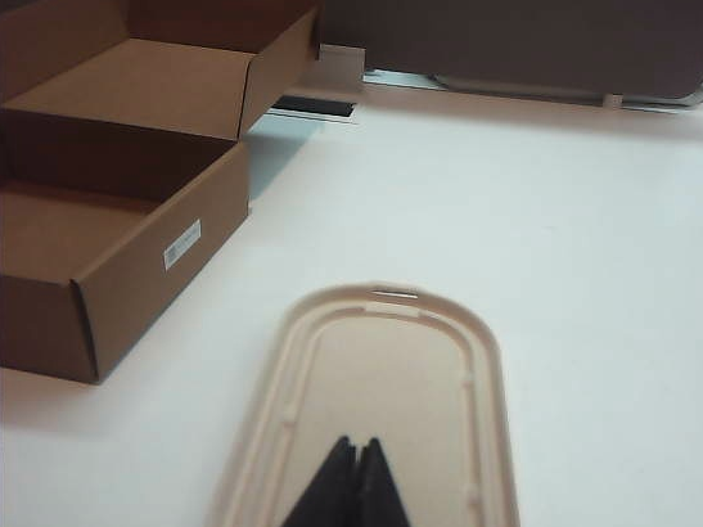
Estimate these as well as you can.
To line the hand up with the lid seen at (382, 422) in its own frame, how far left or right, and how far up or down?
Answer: left by 10 mm, down by 148 mm
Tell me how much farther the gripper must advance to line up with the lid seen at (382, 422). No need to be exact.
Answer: 135 mm
